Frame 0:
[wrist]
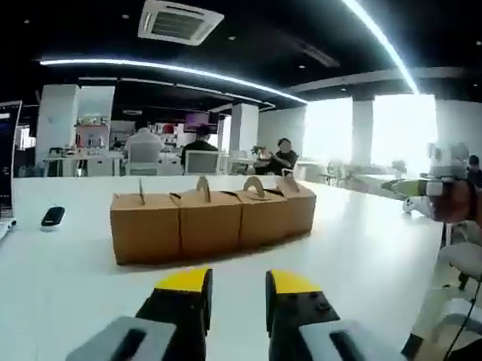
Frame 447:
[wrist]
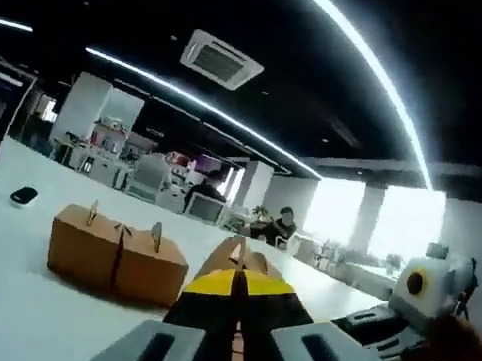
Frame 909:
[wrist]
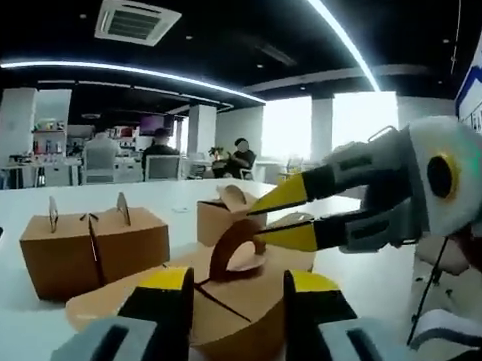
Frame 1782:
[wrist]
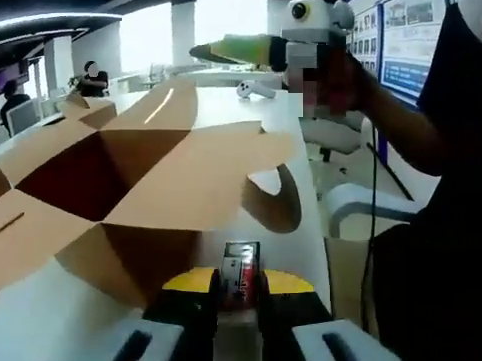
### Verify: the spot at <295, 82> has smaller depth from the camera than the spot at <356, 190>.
Yes

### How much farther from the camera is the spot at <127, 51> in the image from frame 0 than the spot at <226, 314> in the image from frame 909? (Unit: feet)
8.4 ft

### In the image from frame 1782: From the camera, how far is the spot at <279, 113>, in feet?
Approx. 1.6 ft

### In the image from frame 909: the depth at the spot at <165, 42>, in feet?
Approx. 8.3 ft

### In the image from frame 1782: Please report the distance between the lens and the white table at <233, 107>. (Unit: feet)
Approx. 1.8 ft

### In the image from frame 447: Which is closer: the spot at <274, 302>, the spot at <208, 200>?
The spot at <274, 302>

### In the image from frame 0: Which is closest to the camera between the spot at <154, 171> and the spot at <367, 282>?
The spot at <367, 282>

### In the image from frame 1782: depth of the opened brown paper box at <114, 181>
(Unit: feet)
Approx. 0.6 ft

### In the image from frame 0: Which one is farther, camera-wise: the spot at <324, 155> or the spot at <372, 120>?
The spot at <324, 155>

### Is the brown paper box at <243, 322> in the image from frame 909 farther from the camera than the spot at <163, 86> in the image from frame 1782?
No

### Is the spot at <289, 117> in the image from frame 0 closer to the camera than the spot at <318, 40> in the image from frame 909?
No

